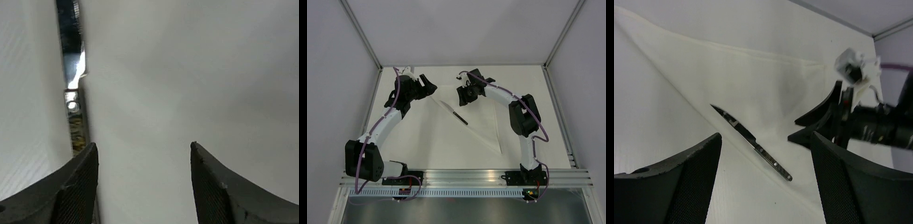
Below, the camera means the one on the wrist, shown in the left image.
Tell me how far into the scene the knife at (x=70, y=60) sits, measured from the camera.
210 mm
What's the distance to the point at (x=101, y=30) from the camera position?
198 mm
In this picture, how far from the camera is the point at (x=3, y=70)?
229 mm
For this image, determine the depth of the point at (x=102, y=36).
198 mm
How far into the scene is the point at (x=252, y=163), counting from the camera?
193 mm
